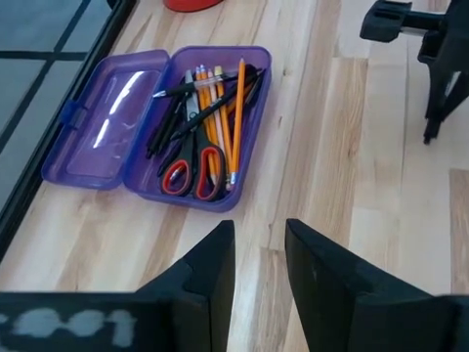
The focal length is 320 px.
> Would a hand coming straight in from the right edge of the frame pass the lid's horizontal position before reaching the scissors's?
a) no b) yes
a)
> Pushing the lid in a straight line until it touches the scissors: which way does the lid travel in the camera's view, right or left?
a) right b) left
a)
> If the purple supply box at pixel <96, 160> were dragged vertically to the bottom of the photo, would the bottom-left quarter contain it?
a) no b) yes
b)
